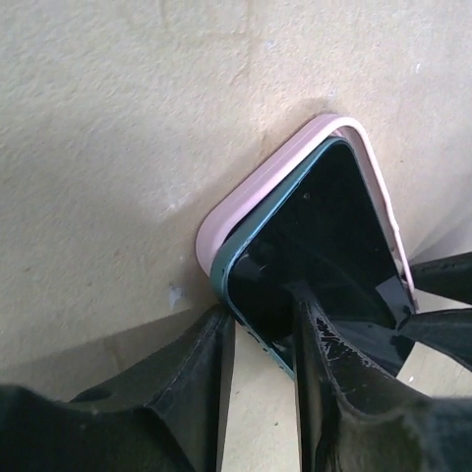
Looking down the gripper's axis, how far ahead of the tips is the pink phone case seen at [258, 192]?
2.1 cm
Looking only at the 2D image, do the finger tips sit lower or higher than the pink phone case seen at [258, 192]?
lower
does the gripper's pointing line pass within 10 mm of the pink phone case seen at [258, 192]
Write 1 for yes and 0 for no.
0
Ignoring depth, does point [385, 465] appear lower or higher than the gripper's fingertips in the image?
lower
